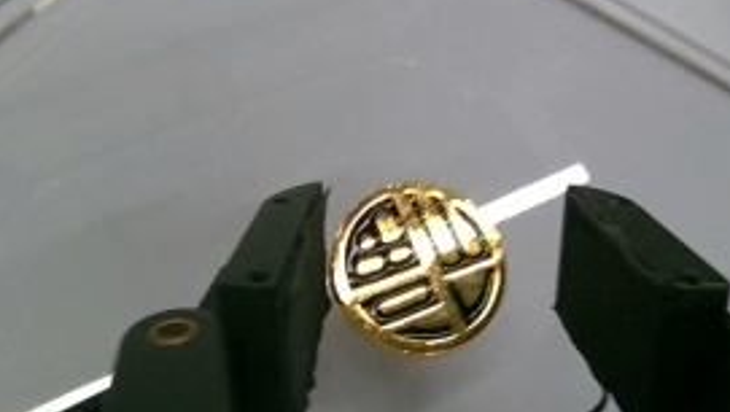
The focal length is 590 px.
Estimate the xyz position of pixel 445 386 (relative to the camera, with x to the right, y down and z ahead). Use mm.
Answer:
(19, 42, 135)

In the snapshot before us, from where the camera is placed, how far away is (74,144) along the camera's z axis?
14.9 cm

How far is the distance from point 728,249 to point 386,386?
0.10m

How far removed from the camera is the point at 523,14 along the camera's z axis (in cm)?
18.5

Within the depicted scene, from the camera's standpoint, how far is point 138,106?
0.508 ft

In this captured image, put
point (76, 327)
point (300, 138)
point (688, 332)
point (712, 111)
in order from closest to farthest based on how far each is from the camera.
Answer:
1. point (688, 332)
2. point (76, 327)
3. point (300, 138)
4. point (712, 111)

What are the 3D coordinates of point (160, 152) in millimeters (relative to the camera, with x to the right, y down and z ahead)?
(-52, -14, 150)

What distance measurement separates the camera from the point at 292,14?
6.81 inches

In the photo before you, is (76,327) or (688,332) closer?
(688,332)

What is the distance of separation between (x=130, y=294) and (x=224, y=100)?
5.6 cm

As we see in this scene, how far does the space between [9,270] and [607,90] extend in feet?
0.55

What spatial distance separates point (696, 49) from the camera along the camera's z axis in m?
0.19

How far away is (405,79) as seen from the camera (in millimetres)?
168

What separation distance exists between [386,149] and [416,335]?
6.2cm

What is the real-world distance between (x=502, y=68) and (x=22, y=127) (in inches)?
5.16

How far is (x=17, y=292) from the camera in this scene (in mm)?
133

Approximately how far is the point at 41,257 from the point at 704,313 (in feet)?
0.44

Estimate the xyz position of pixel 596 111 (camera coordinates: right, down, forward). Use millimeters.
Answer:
(70, -28, 173)

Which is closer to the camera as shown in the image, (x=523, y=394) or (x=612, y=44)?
(x=523, y=394)

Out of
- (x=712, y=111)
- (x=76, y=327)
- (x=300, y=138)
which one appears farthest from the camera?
(x=712, y=111)

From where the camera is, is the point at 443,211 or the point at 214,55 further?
the point at 214,55

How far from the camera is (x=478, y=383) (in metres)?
0.14

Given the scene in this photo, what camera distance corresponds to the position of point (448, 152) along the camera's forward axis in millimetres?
160
